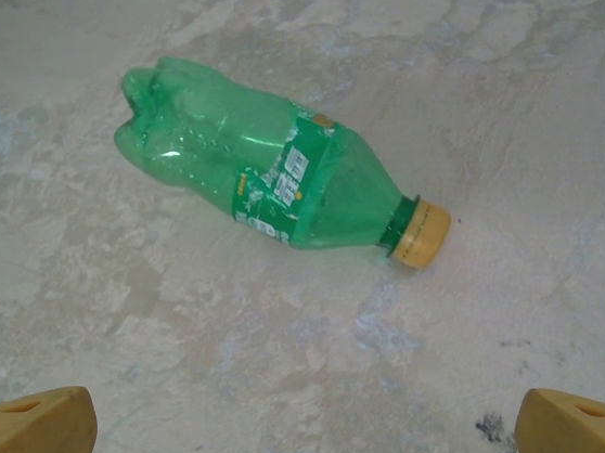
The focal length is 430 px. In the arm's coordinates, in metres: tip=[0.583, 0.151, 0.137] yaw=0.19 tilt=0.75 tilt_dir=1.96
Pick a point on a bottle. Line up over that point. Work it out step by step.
Bottle: pixel (272, 197)
Spot straight below the gripper: (349, 387)
Gap right in the picture ~ -0.027 m
Gap up in the picture ~ 0.078 m
Picture right, in the arm's axes = (cos(yaw), sin(yaw)) = (cos(0.19), sin(0.19)) = (0.982, 0.189)
Picture up, in the arm's axes = (-sin(yaw), cos(yaw)) = (-0.189, 0.982)
Move = gap right * picture right + gap up * picture up = -0.027 * (0.982, 0.189) + 0.078 * (-0.189, 0.982) = (-0.041, 0.071) m
Target = tip + move = (0.583, 0.151) + (-0.041, 0.071) = (0.542, 0.222) m
Length of the move = sqrt((-0.041)**2 + 0.071**2) = 0.082 m
Lined up before moving (within 0.02 m)? 0.082 >= 0.02, so no
